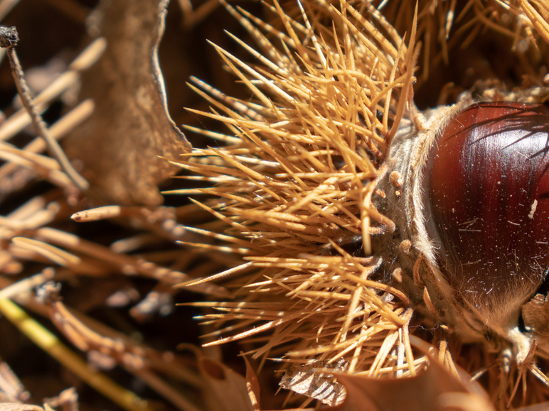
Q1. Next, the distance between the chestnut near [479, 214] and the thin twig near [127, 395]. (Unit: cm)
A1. 5.5 centimeters.

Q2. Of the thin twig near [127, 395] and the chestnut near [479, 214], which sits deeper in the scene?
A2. The thin twig.

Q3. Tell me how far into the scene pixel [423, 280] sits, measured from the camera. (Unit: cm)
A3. 10.2 centimeters.

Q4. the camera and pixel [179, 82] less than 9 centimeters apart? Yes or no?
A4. No.

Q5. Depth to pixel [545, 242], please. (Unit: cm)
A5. 9.7 centimeters.

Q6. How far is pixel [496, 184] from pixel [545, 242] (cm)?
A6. 0.8 centimeters.

